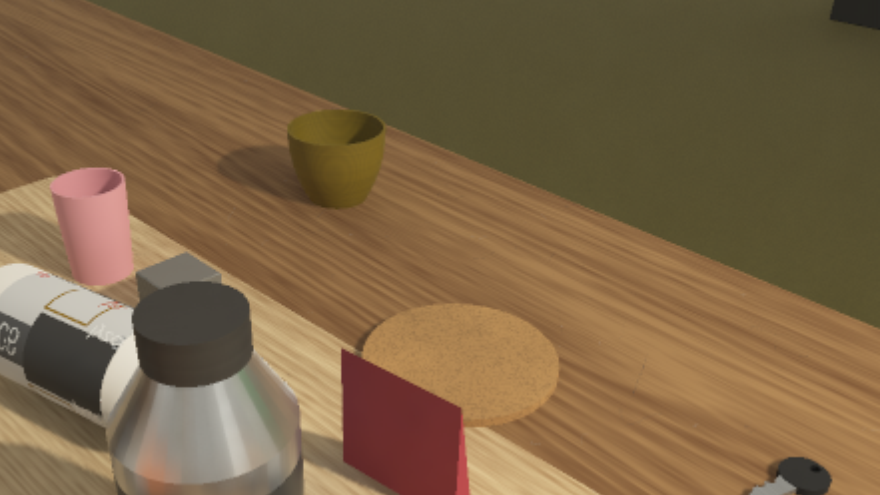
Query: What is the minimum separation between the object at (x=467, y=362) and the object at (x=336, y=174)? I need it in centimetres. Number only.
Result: 11
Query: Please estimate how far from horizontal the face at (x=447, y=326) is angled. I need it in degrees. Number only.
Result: 0
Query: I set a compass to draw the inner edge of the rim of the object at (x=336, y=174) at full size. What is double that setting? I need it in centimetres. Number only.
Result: 5
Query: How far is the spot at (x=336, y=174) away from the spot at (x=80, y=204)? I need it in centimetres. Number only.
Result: 15
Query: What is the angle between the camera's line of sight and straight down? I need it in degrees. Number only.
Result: 61
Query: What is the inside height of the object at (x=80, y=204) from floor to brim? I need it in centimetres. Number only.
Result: 5
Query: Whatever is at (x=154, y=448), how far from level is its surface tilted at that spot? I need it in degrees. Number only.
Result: 59
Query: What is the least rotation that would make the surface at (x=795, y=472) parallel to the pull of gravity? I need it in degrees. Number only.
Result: 89
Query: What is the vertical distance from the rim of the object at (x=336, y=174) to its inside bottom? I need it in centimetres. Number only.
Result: 4
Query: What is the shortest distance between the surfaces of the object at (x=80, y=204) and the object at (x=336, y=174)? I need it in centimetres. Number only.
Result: 10
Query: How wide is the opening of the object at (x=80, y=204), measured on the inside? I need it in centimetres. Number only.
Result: 3
